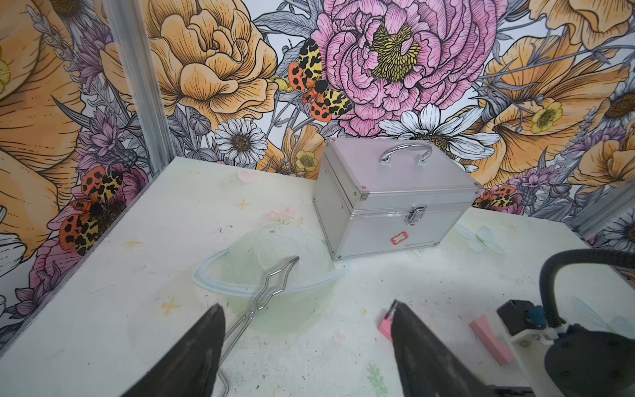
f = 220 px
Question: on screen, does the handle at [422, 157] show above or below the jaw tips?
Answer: above

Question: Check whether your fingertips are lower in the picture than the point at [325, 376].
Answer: no

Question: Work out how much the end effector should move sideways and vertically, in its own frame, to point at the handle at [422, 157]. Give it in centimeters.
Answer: 21.4 centimeters to the right and 4.6 centimeters down

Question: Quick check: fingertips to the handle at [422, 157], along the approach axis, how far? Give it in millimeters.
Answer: 332 millimeters

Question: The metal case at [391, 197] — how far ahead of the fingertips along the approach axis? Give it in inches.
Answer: 9.5 inches

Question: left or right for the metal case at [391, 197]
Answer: right

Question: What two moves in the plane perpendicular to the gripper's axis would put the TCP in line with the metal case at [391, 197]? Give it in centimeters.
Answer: 13.0 centimeters to the right and 7.5 centimeters down

